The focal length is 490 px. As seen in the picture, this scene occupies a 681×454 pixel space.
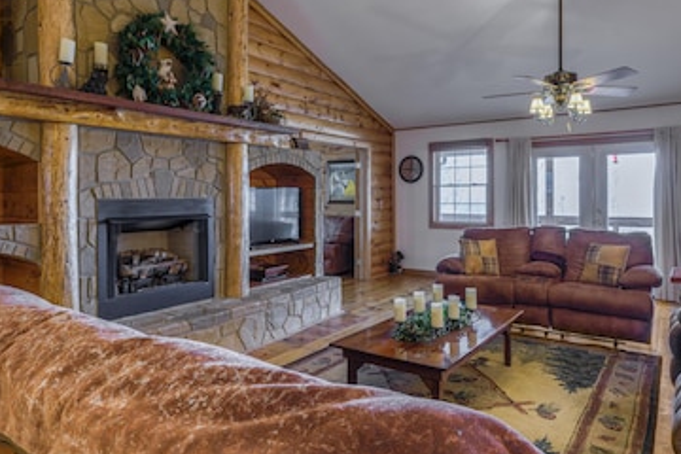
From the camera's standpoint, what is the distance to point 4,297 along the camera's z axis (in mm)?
1458

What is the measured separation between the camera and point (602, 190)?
629 centimetres

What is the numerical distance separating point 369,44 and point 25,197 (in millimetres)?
3827

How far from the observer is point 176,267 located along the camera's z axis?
3.94m

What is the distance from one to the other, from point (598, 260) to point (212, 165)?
11.7 ft

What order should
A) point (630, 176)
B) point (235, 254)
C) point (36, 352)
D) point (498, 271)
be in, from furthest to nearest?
point (630, 176) > point (498, 271) > point (235, 254) > point (36, 352)

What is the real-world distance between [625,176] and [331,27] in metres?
4.15

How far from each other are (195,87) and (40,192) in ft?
4.39

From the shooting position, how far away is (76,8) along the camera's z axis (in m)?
3.10

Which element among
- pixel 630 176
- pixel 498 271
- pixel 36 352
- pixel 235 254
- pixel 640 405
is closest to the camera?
pixel 36 352

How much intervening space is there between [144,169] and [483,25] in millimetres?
3493

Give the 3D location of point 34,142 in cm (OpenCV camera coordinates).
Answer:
(-186, -52, 295)

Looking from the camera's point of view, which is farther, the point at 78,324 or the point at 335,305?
the point at 335,305

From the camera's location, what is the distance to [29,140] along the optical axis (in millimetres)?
2925

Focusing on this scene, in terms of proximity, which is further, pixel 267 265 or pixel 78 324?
pixel 267 265

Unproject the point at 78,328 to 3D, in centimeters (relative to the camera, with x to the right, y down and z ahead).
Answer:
(-61, 23, 115)

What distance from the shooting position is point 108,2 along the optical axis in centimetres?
329

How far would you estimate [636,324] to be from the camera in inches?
160

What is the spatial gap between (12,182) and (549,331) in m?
4.55

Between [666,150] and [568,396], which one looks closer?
[568,396]

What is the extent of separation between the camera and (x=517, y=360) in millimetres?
3781

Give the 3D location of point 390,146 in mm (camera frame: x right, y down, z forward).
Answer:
(820, -1335, 7838)

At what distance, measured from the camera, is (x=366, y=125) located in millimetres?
7191
